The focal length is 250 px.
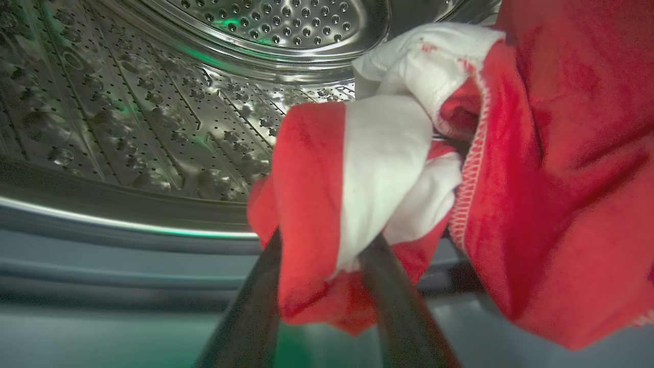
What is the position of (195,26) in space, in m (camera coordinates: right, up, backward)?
(-0.164, 0.213, -0.298)

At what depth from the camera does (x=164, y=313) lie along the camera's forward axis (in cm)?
9.9

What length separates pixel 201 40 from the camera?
0.998 ft

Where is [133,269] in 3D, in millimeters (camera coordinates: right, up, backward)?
(-83, -31, -104)

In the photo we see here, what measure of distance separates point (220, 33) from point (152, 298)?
33.4cm

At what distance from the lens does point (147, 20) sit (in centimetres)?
27.8

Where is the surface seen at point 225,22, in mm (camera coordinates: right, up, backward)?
(-129, 222, -304)

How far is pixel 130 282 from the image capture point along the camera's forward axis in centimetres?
10.1

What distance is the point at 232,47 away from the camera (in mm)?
315

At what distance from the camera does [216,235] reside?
0.123 meters

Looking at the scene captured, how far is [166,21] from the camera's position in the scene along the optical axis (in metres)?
0.285

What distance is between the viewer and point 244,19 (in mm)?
305

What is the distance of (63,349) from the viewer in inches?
3.16
